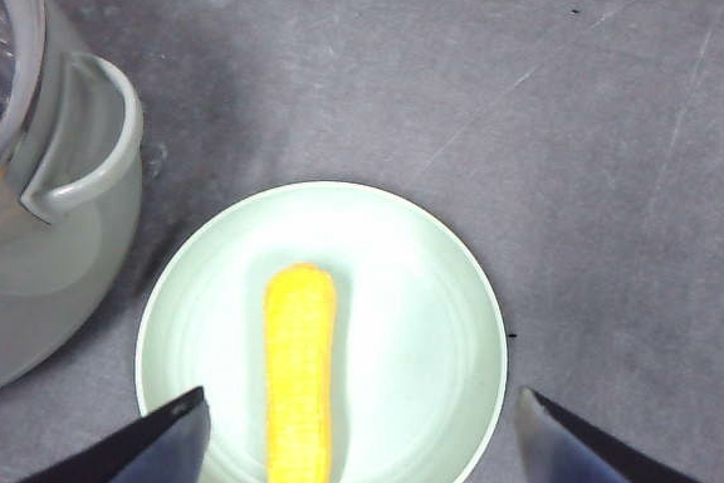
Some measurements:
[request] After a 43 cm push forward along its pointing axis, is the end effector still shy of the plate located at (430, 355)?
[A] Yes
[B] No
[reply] B
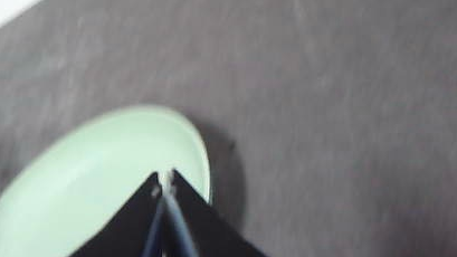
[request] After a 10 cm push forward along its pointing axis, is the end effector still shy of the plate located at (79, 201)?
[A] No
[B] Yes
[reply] B
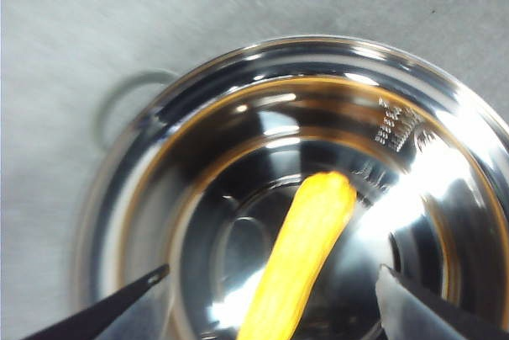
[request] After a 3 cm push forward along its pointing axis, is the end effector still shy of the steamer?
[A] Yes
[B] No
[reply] A
